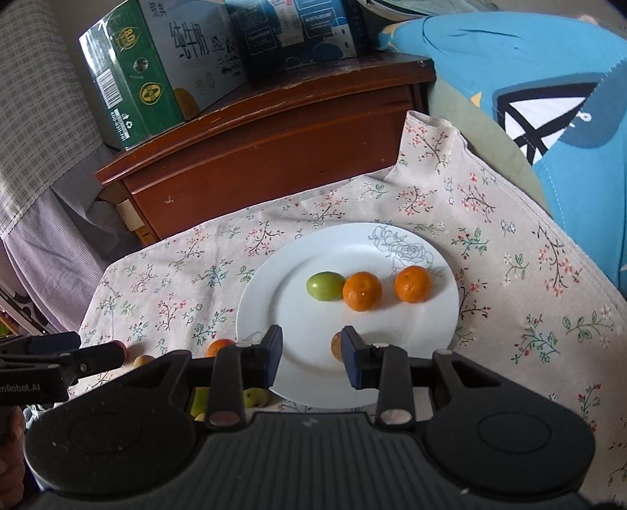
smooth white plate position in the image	(x=274, y=275)
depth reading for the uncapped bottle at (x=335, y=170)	No uncapped bottle in this image
